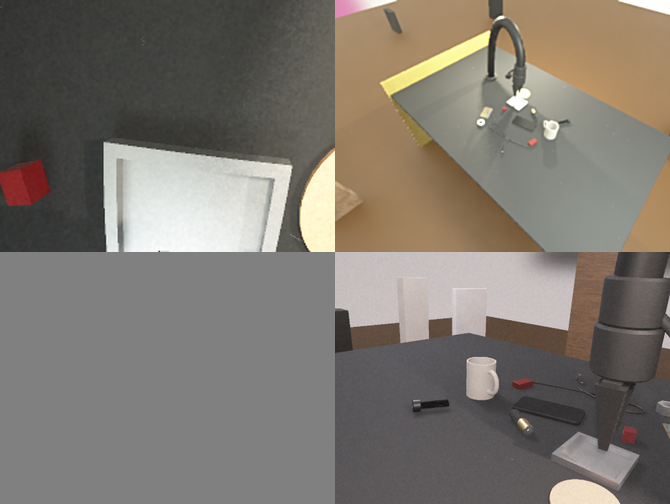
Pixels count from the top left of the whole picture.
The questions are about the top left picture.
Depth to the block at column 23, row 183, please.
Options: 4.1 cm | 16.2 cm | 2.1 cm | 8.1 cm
16.2 cm
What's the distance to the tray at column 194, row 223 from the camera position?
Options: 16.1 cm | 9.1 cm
16.1 cm
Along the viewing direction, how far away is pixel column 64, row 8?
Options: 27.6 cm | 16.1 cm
16.1 cm
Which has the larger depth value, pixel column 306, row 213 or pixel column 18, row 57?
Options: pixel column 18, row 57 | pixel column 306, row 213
pixel column 18, row 57
